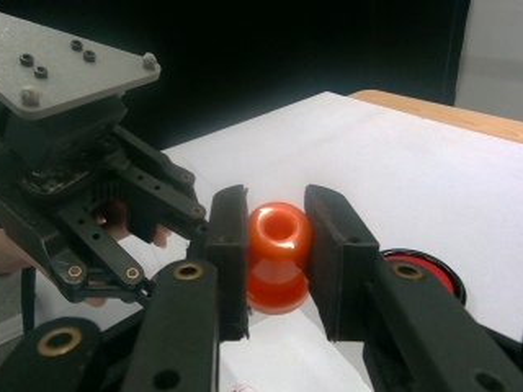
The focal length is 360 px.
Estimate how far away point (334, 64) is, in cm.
103.4
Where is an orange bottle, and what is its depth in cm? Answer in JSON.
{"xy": [280, 227], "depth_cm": 9.4}
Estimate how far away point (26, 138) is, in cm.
12.8
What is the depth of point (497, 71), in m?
1.478
